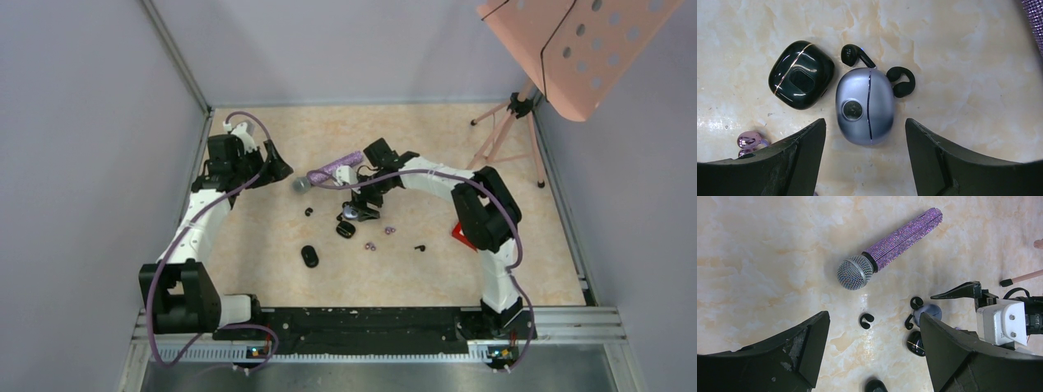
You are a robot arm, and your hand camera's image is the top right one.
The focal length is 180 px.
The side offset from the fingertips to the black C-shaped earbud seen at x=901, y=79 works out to 1.2 in to the right.
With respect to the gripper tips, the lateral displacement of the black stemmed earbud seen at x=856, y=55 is 0.3 in to the left.
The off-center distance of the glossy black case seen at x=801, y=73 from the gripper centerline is 1.9 in to the left.
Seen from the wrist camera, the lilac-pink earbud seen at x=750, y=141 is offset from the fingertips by 4.1 in to the left.
